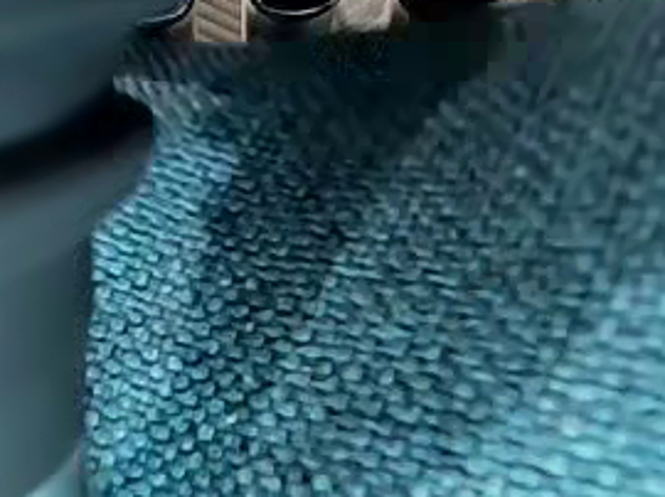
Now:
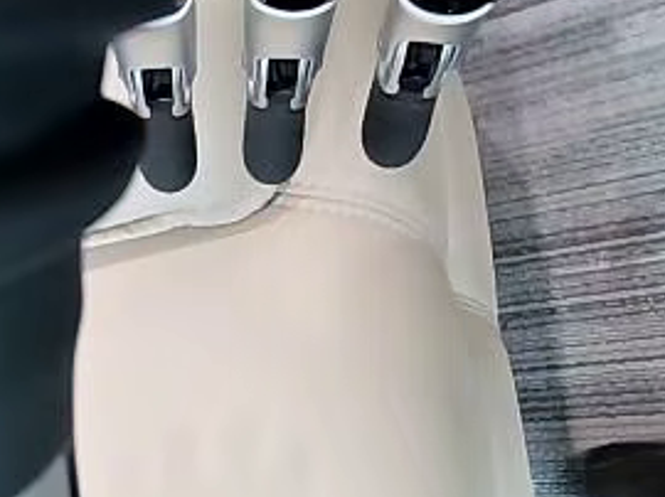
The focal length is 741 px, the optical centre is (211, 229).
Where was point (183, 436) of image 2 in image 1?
out of view
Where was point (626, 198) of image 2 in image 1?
out of view
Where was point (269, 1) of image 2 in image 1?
on the gripper
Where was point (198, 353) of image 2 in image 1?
out of view
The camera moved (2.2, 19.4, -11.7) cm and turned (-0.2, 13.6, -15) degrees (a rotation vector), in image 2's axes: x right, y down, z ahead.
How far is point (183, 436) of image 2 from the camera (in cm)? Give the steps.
Match in image 1: out of view, so can't triangulate
Estimated depth ≈ 26.8 cm
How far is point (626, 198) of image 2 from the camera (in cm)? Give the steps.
Match in image 1: out of view, so can't triangulate
Estimated depth ≈ 55.7 cm
